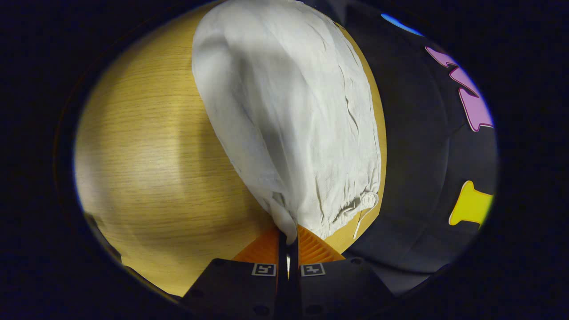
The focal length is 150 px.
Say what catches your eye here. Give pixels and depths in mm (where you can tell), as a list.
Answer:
- gathered waist [342,210]: 187 mm
- drawstring [356,230]: 297 mm
- trousers [293,110]: 126 mm
- black booth wall [426,146]

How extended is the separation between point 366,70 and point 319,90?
0.457 m

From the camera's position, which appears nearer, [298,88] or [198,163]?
[198,163]

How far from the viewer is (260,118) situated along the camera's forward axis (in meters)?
0.108

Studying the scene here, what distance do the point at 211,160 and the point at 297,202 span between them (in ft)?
0.291

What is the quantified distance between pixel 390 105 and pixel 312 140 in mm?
525

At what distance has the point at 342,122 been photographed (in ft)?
0.605

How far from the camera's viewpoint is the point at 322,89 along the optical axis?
0.156 m

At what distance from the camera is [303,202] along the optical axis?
0.453 feet

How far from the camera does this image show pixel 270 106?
4.41 inches

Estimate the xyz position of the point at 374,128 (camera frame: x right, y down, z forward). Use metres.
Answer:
(0.221, -0.099, 0.293)

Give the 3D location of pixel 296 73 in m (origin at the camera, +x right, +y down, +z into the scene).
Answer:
(0.012, -0.109, 0.123)

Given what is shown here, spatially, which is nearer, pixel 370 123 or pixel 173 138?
pixel 173 138

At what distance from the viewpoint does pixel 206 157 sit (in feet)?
0.295

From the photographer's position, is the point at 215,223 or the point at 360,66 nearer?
the point at 215,223

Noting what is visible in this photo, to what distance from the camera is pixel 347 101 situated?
0.201 meters

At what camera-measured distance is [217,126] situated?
0.091m

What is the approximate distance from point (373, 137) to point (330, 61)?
21.5cm
